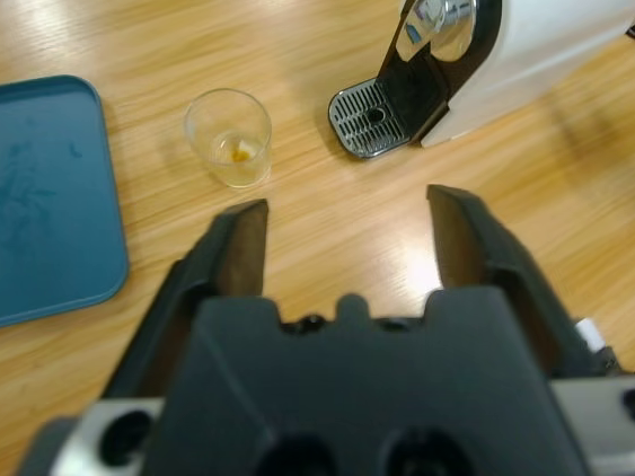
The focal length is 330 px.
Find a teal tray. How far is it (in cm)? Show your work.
Position in the image: (36, 206)
Opposite edges: (51, 78), (51, 315)
Size in the image = 315 - 78 = 237 px
Physical size ~ 23.9 cm
Depth = focal length * physical size / size in the image = 330 * 23.9 / 237 = 33.3 cm
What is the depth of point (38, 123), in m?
0.34
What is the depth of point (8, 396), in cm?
29.7
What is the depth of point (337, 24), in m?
0.41
